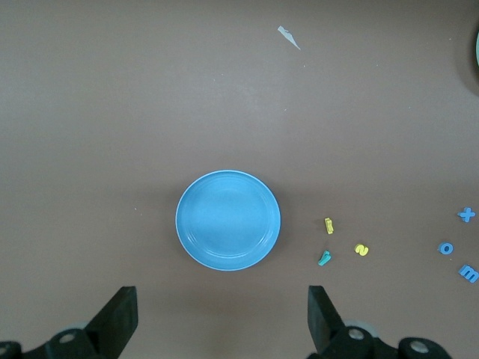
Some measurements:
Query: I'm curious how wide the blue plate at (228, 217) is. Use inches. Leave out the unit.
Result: 7.8
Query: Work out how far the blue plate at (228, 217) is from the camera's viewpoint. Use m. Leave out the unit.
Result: 0.569
